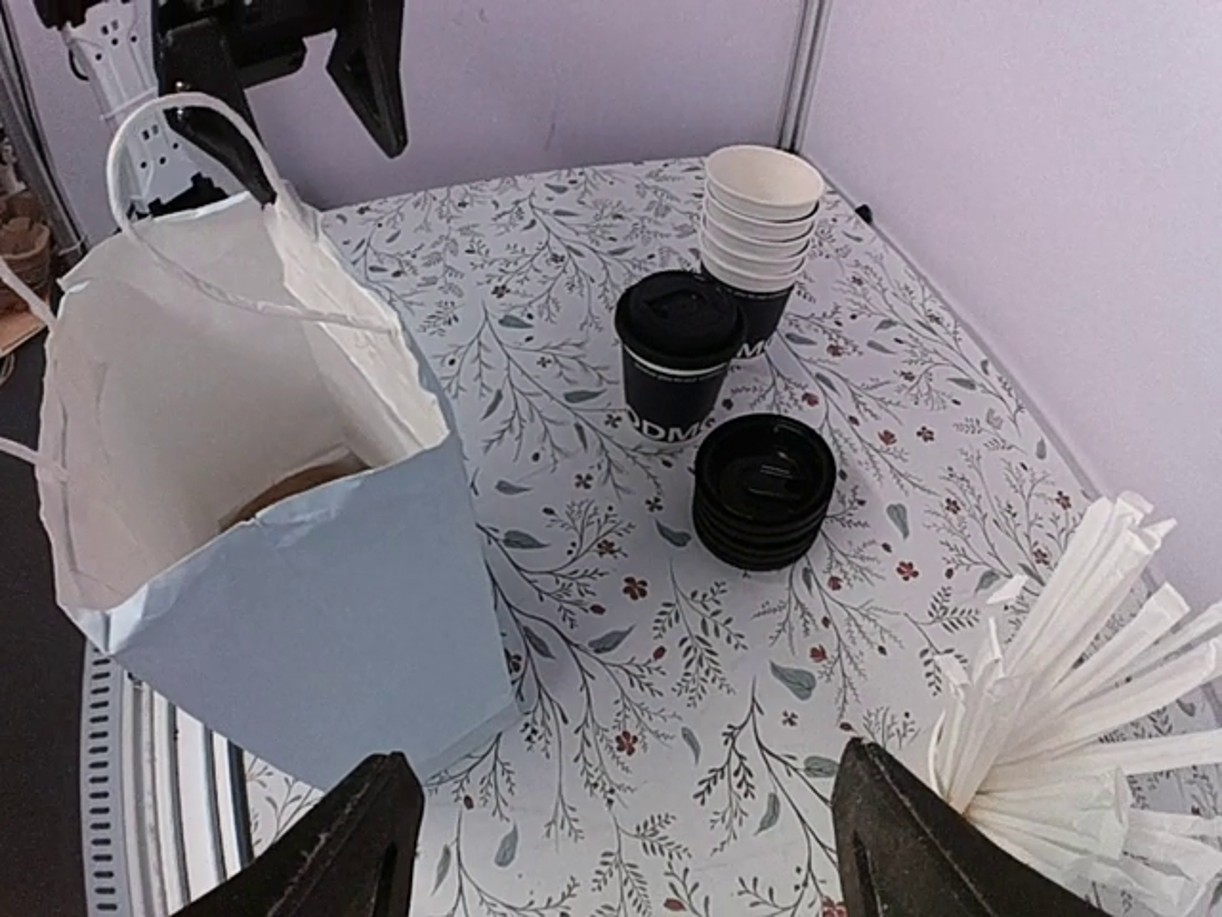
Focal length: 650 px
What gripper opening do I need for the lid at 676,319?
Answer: 85 mm.
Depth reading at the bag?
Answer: 298 mm.
